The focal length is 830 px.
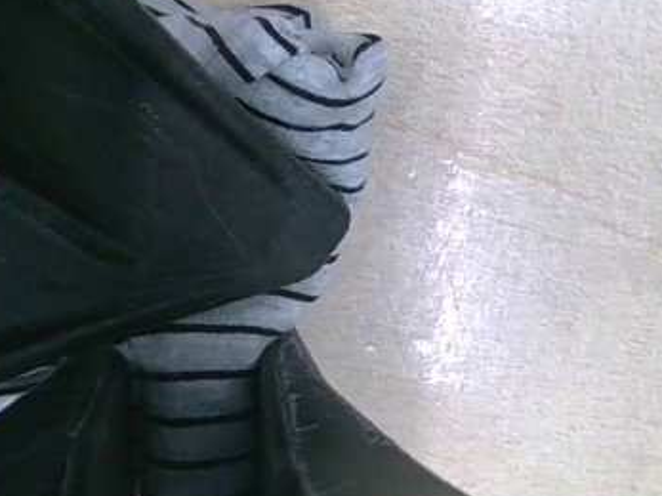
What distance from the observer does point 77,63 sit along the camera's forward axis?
0.279ft

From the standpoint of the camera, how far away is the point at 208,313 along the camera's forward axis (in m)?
0.117

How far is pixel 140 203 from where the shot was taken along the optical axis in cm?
9.9

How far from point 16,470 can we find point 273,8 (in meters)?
0.087

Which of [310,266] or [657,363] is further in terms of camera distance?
[657,363]

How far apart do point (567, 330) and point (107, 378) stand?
0.321ft

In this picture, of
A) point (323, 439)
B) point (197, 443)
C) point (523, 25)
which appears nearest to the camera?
point (323, 439)

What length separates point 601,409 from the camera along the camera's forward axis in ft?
0.578

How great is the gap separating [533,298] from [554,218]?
0.016 m

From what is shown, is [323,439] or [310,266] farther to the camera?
[310,266]

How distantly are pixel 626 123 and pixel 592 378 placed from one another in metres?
0.052

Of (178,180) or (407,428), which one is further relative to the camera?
(407,428)

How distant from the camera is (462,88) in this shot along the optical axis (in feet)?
0.491

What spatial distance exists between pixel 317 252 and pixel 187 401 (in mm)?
28

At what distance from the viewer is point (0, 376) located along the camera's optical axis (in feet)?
0.311

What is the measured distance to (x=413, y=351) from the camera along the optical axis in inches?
6.53

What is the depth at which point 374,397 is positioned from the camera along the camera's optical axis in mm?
168

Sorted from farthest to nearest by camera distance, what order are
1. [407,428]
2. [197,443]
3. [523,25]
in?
[407,428] → [523,25] → [197,443]

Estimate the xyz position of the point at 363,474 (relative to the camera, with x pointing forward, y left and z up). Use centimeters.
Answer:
(8.0, -0.3, -2.1)

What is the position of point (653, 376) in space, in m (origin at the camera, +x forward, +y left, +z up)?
(0.175, -0.064, -0.026)

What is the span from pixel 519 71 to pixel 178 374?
0.269 ft

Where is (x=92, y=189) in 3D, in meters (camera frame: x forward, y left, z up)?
(0.094, 0.028, 0.007)

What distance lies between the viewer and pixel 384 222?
0.512ft
